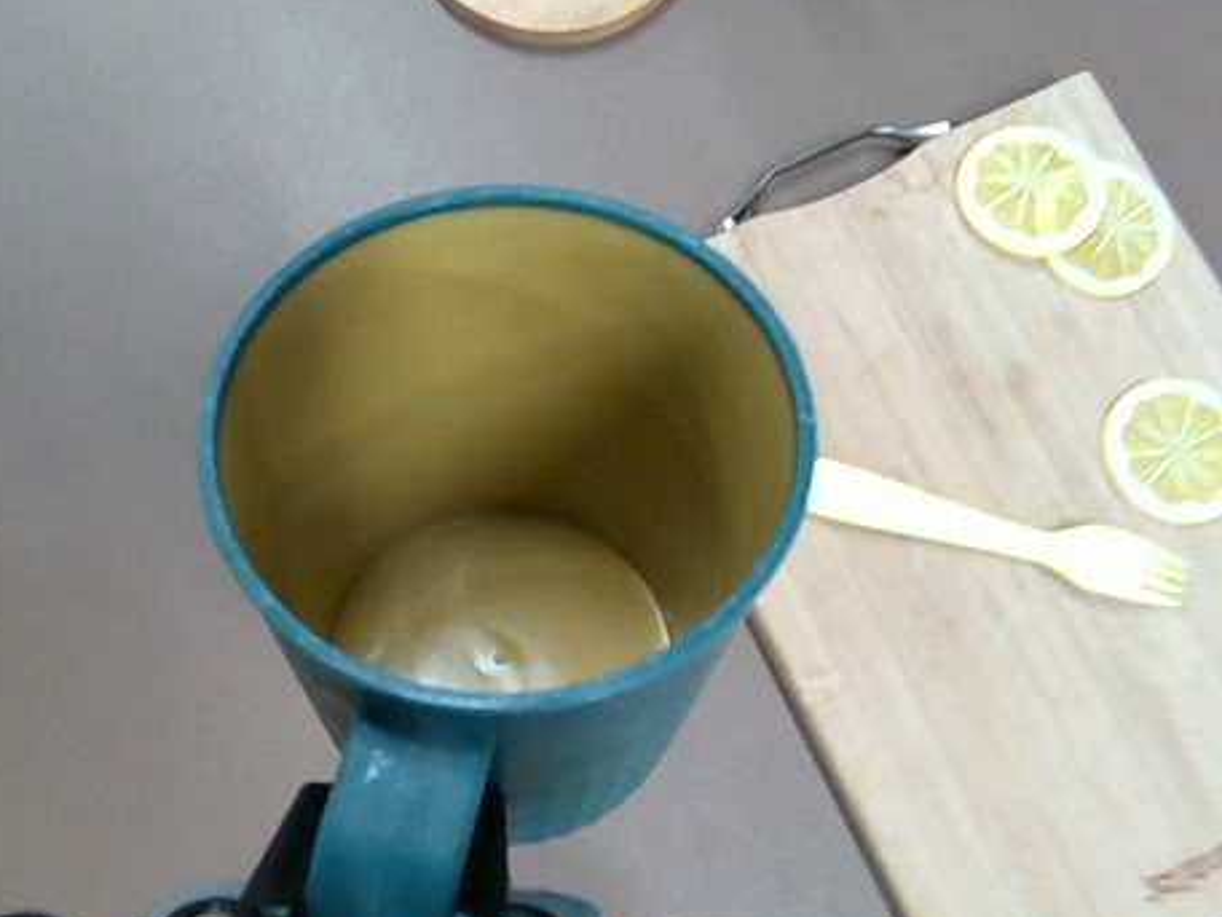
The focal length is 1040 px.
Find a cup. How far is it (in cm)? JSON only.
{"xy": [510, 435], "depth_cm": 19.9}
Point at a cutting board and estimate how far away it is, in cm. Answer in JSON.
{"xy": [1070, 770], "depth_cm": 40.2}
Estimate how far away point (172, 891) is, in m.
0.41
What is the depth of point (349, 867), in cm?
12.5
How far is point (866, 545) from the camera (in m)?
0.41
